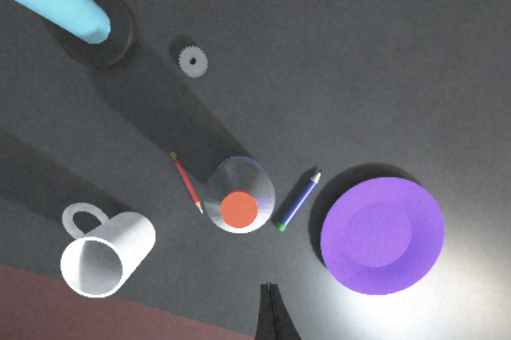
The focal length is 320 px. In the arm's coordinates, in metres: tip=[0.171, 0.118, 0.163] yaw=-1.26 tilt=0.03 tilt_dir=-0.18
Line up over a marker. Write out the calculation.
Marker: at (297, 202)
Going straight down, the gripper lands at: (255, 217)
Offset right in the picture ≈ 0.060 m
Offset up in the picture ≈ -0.012 m, after correcting for the viewing angle (in raw pixels, the point is above the landing spot)
Picture right, in the arm's axes = (cos(yaw), sin(yaw)) = (cos(-1.26), sin(-1.26)) = (0.306, -0.952)
Picture up, in the arm's axes = (-sin(yaw), cos(yaw)) = (0.952, 0.306)
Move = offset right × picture right + offset up × picture up = 0.060 × (0.306, -0.952) + (-0.012) × (0.952, 0.306) = (0.007, -0.061) m
Goal = tip + move = (0.171, 0.118) + (0.007, -0.061) = (0.178, 0.057) m
Distance to move = √(0.007² + (-0.061)²) = 0.061 m
Lined up before the move (within 0.02 m)? 0.061 ≥ 0.02, so no
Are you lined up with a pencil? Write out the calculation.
Pencil: at (186, 180)
Going straight down, the gripper lands at: (255, 217)
Offset right in the picture ≈ -0.084 m
Offset up in the picture ≈ 0.017 m
Picture right, in the arm's axes = (cos(yaw), sin(yaw)) = (cos(-1.26), sin(-1.26)) = (0.306, -0.952)
Picture up, in the arm's axes = (-sin(yaw), cos(yaw)) = (0.952, 0.306)
Move = offset right × picture right + offset up × picture up = -0.084 × (0.306, -0.952) + 0.017 × (0.952, 0.306) = (-0.010, 0.085) m
Goal = tip + move = (0.171, 0.118) + (-0.010, 0.085) = (0.161, 0.203) m
Distance to move = √((-0.010)² + 0.085²) = 0.086 m
Lined up (within 0.02 m)? 0.086 ≥ 0.02, so no
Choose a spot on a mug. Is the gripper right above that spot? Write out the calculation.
Mug: at (97, 259)
Going straight down, the gripper lands at: (255, 217)
Offset right in the picture ≈ -0.189 m
Offset up in the picture ≈ -0.073 m
Picture right, in the arm's axes = (cos(yaw), sin(yaw)) = (cos(-1.26), sin(-1.26)) = (0.306, -0.952)
Picture up, in the arm's axes = (-sin(yaw), cos(yaw)) = (0.952, 0.306)
Move = offset right × picture right + offset up × picture up = -0.189 × (0.306, -0.952) + (-0.073) × (0.952, 0.306) = (-0.127, 0.158) m
Goal = tip + move = (0.171, 0.118) + (-0.127, 0.158) = (0.044, 0.276) m
Distance to move = √((-0.127)² + 0.158²) = 0.203 m
Lined up (within 0.02 m)? 0.203 ≥ 0.02, so no
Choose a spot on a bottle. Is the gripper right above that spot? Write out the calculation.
Bottle: at (239, 200)
Going straight down, the gripper lands at: (255, 217)
Offset right in the picture ≈ -0.014 m
Offset up in the picture ≈ 0.020 m
Picture right, in the arm's axes = (cos(yaw), sin(yaw)) = (cos(-1.26), sin(-1.26)) = (0.306, -0.952)
Picture up, in the arm's axes = (-sin(yaw), cos(yaw)) = (0.952, 0.306)
Move = offset right × picture right + offset up × picture up = -0.014 × (0.306, -0.952) + 0.020 × (0.952, 0.306) = (0.015, 0.019) m
Goal = tip + move = (0.171, 0.118) + (0.015, 0.019) = (0.186, 0.137) m
Distance to move = √(0.015² + 0.019²) = 0.024 m
Lined up (within 0.02 m)? 0.024 ≥ 0.02, so no
